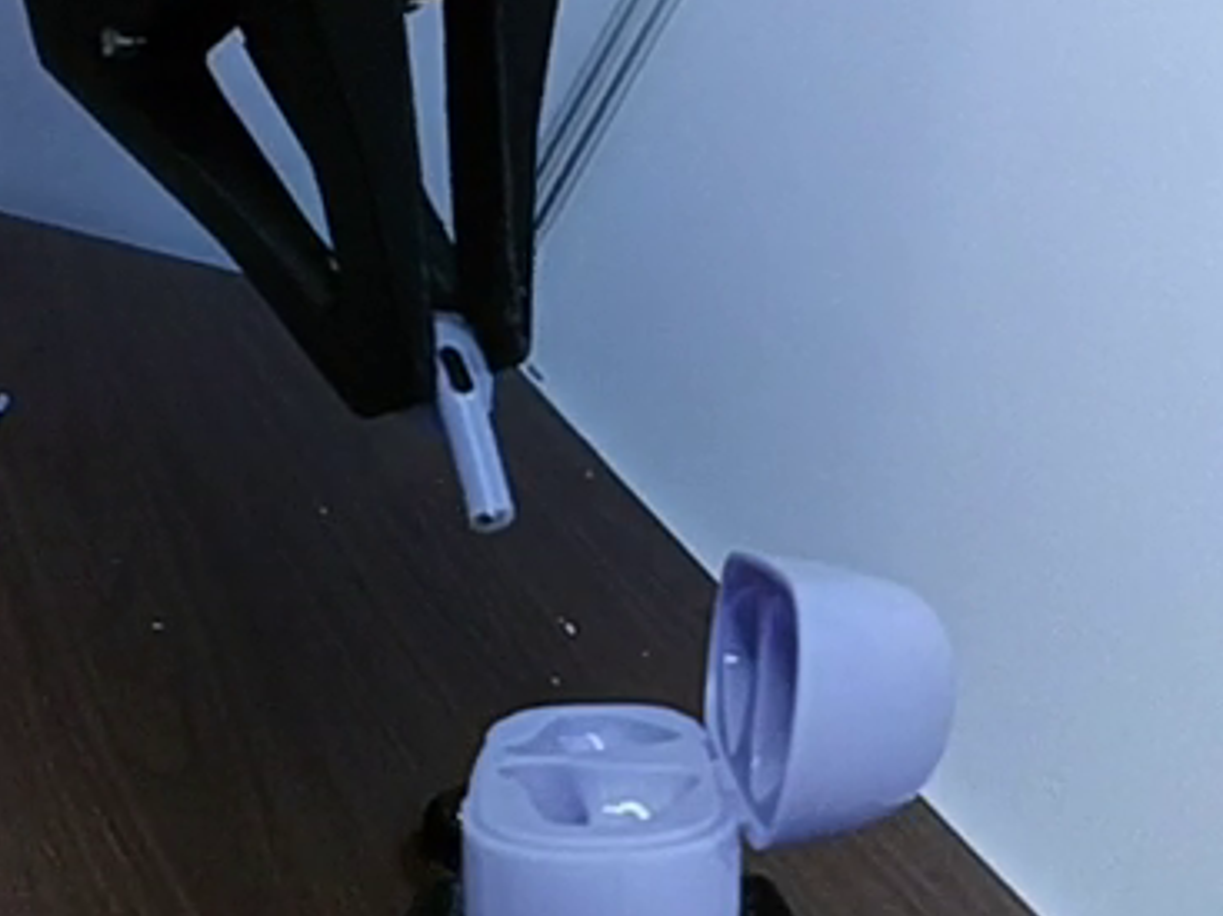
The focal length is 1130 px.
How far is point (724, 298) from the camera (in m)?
0.820
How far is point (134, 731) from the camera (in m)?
0.355
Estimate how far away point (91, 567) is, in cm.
42.1
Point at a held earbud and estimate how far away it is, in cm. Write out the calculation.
Location: (471, 431)
Edge pixels: (453, 315), (488, 532)
Size in pixels = √((488 − 453)² + (532 − 315)²) = 220 px
Real size ≈ 2.9 cm
Depth = focal length × real size / size in pixels = 1130 × 2.9 / 220 = 14.9 cm
